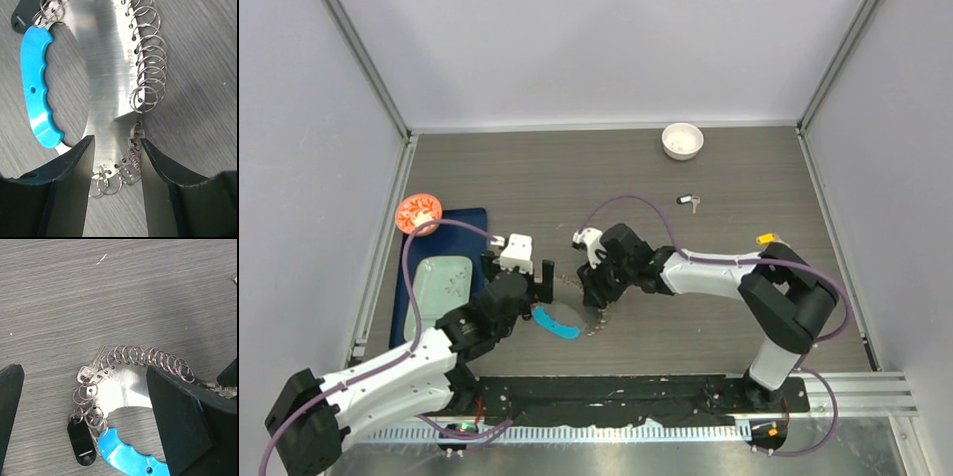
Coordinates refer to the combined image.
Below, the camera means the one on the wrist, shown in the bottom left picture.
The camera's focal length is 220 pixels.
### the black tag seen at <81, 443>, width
2.2 centimeters.

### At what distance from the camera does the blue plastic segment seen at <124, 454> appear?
22.0 centimeters.

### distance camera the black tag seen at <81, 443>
22.3 centimeters.

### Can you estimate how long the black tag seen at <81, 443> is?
4.8 centimeters.

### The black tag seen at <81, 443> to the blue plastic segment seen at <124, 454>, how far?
4.6 centimeters.

